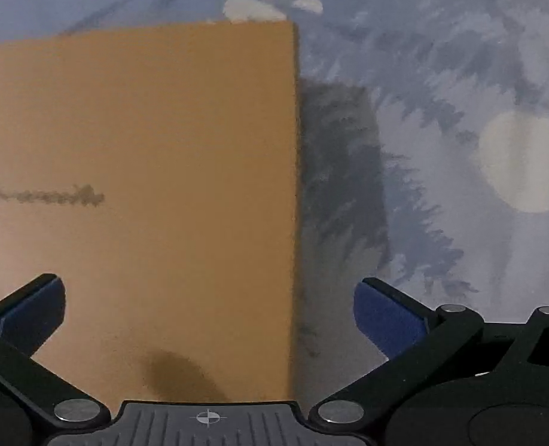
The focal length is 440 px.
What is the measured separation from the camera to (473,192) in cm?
25.6

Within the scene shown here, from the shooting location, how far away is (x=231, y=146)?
8.52 inches

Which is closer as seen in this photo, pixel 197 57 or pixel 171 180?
pixel 171 180

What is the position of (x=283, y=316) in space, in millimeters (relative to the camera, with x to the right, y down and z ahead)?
(4, 37, 175)

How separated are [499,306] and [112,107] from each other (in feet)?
0.79

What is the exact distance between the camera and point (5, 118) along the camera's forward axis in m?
0.23

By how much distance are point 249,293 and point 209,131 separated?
8.8 cm

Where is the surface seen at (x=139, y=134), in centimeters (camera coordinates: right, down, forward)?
(-6.9, -4.5, 22.3)

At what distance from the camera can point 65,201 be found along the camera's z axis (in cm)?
20.5

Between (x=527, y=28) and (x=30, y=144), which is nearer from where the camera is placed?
(x=30, y=144)

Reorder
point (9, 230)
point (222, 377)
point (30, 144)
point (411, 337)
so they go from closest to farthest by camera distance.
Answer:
point (411, 337) → point (222, 377) → point (9, 230) → point (30, 144)

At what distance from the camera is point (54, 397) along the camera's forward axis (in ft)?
0.20

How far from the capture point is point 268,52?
9.80 inches

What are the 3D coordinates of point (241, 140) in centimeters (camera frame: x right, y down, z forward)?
(-1.6, -4.0, 21.8)

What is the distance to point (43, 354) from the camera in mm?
169

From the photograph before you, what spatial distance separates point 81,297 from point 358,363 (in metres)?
0.13

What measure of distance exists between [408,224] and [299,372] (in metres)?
0.10

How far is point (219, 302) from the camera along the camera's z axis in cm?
17.9

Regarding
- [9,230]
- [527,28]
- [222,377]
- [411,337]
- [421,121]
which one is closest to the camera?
[411,337]

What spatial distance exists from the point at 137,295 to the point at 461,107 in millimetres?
243

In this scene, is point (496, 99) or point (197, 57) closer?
point (197, 57)

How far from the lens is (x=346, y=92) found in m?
0.30
